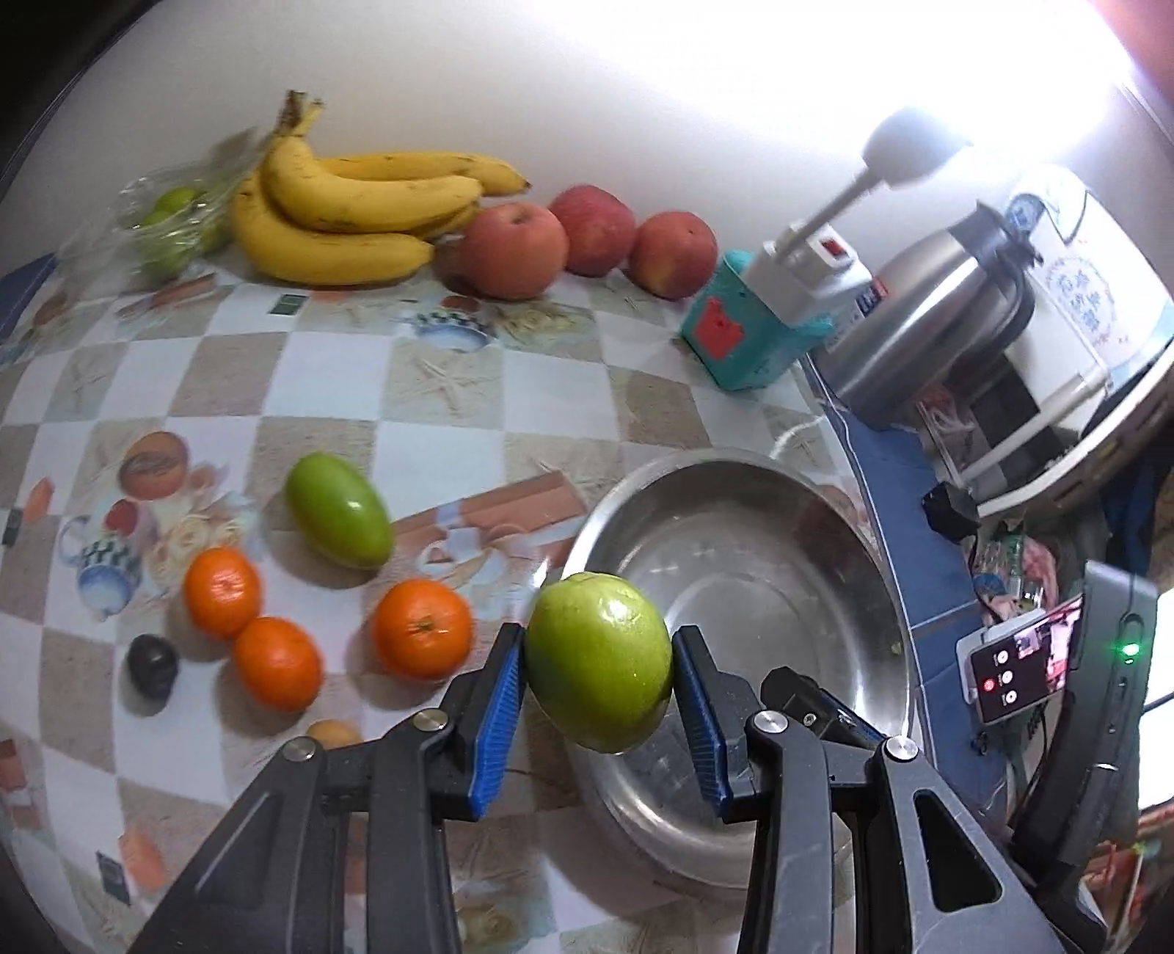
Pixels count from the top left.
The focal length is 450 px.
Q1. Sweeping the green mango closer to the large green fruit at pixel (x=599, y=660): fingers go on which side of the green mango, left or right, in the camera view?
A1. Left

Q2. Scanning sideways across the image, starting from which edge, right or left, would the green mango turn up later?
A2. Right

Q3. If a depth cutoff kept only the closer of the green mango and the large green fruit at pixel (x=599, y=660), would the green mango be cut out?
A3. Yes

